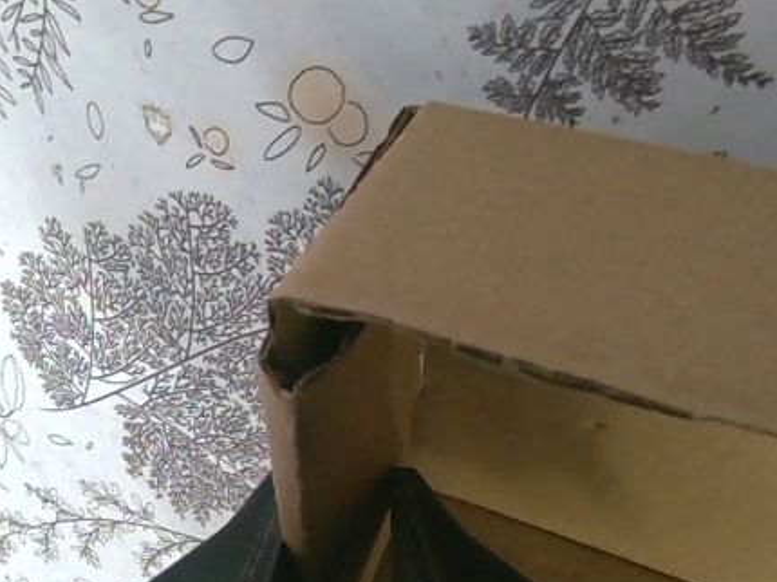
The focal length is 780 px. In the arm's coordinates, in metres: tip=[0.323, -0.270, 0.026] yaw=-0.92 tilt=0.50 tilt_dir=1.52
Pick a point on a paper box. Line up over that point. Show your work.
Paper box: at (750, 340)
Where the gripper would land: (394, 418)
Offset right in the image ≈ 0.056 m
Offset up in the image ≈ 0.058 m
Image right, in the arm's axes = (cos(yaw), sin(yaw)) = (cos(-0.92), sin(-0.92)) = (0.606, -0.796)
Image up, in the arm's axes = (-sin(yaw), cos(yaw)) = (0.796, 0.606)
Move = offset right · image right + offset up · image up = 0.056 · (0.606, -0.796) + 0.058 · (0.796, 0.606) = (0.080, -0.009) m
New position = tip + move = (0.323, -0.270) + (0.080, -0.009) = (0.403, -0.279) m
Distance to move = √(0.080² + (-0.009)²) = 0.081 m
Lined up already (within 0.02 m)? 0.081 ≥ 0.02, so no
